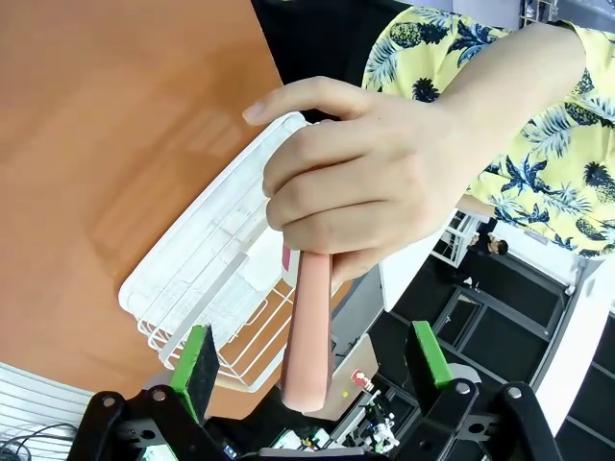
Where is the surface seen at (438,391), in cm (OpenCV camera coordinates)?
(4.1, 4.8, 9.6)

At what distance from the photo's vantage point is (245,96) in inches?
18.74

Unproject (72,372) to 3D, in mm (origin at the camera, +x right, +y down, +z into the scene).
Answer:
(-368, 214, 430)

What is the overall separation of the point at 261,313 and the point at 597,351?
17.489 feet

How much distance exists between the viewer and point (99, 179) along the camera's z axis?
1.188ft

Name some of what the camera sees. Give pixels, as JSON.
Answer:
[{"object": "pink-handled roller", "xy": [309, 327]}]

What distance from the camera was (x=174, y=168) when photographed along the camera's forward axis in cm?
44.2

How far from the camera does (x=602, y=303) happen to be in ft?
12.63

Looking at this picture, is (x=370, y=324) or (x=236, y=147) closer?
(x=236, y=147)

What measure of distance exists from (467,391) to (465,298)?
539.1 centimetres

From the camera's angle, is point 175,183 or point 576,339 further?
point 576,339

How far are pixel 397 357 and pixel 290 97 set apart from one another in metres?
4.98

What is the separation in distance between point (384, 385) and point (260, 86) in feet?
15.56

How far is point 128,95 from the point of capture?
0.34 meters

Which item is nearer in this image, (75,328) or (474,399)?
(474,399)

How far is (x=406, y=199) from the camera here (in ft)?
0.60

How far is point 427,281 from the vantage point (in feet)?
16.99

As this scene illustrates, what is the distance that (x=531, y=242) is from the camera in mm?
4764
